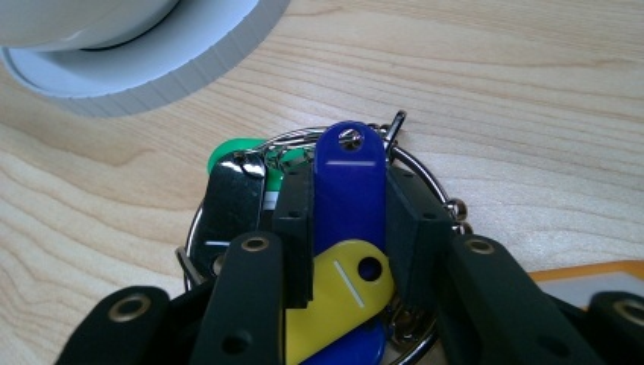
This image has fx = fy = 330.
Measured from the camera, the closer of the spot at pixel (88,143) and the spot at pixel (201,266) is the spot at pixel (201,266).
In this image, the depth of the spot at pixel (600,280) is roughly 8.0 cm.
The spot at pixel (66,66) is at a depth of 15.7 cm.
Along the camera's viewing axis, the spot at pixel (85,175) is 14.6 cm out.
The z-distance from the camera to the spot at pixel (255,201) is 9.6 cm.
